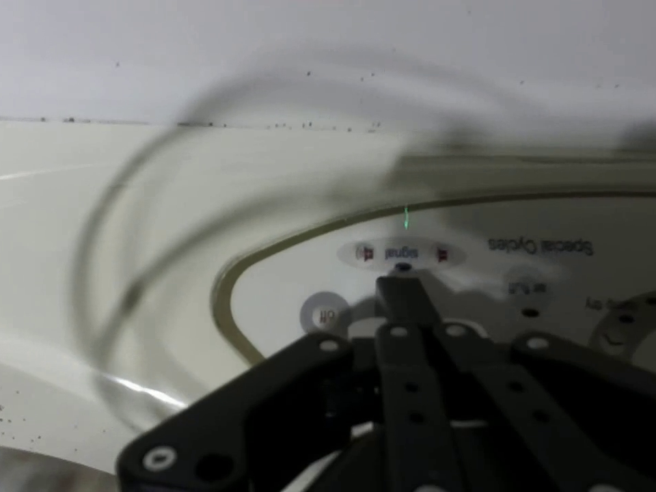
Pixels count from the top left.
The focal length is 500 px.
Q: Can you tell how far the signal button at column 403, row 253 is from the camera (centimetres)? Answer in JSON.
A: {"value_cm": 18.8}
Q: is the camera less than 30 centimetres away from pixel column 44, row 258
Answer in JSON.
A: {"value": true}
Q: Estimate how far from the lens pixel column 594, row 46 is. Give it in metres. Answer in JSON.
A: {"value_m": 0.190}
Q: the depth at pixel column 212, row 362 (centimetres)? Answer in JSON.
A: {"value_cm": 16.9}
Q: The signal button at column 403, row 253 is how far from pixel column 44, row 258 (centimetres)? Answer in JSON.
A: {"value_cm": 12.9}
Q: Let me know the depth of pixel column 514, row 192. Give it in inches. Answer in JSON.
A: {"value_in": 8.0}
